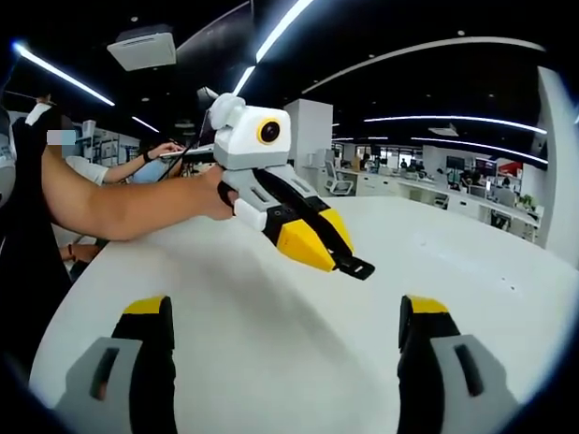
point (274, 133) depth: 0.18 metres
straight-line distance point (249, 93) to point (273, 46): 2.16 metres
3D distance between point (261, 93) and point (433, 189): 4.27 metres
